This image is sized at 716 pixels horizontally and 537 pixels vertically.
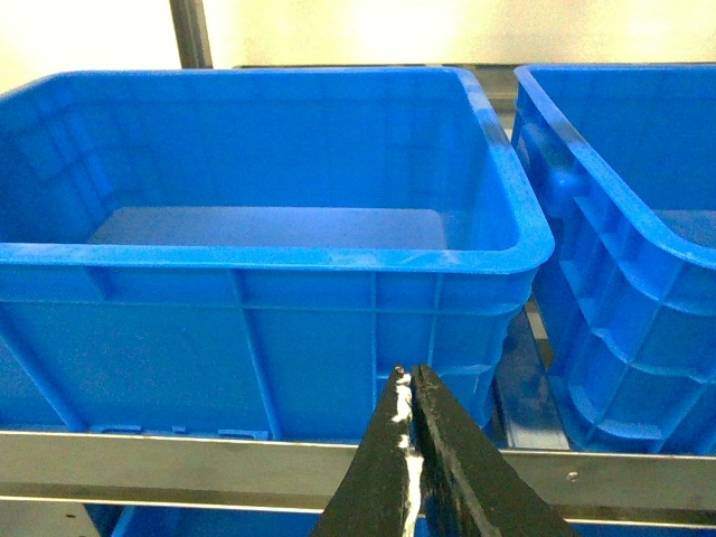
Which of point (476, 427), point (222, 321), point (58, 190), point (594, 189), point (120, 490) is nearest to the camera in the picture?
point (476, 427)

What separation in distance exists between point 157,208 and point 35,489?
0.317 m

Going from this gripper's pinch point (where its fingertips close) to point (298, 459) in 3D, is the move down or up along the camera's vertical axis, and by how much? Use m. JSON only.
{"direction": "down", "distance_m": 0.095}

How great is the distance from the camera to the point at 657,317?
8.50 inches

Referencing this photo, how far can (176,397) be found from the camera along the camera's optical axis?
10.85 inches

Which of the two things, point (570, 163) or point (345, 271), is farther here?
point (570, 163)

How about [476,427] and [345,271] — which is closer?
[476,427]

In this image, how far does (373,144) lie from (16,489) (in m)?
0.441

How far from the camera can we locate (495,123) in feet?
1.059

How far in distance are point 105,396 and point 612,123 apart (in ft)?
1.675

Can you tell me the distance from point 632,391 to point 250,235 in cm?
39.2

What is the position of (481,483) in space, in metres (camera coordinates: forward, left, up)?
(0.066, -0.017, -0.030)

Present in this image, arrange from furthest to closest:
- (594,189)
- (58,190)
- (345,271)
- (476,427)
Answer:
(58,190) > (594,189) > (345,271) > (476,427)

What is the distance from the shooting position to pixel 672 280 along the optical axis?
198 mm

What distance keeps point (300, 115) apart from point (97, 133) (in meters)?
0.228

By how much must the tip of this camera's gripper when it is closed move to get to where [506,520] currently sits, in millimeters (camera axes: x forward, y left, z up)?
(-40, -10, -10)

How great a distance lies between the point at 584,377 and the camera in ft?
0.942

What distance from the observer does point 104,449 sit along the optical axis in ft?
0.995

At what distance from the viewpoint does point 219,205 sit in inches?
21.30

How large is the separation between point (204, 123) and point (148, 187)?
115mm

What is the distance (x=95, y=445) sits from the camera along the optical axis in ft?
0.987

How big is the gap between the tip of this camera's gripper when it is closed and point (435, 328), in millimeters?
118

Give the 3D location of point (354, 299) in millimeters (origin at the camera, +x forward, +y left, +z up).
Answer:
(210, 6, -9)

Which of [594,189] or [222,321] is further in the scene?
[594,189]

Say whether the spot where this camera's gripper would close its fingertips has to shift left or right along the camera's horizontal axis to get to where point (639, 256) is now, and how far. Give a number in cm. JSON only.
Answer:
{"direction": "right", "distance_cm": 12.4}

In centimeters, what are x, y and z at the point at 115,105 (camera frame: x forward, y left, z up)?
(47.4, 26.8, 18.6)

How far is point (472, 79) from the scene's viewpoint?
40.5 centimetres
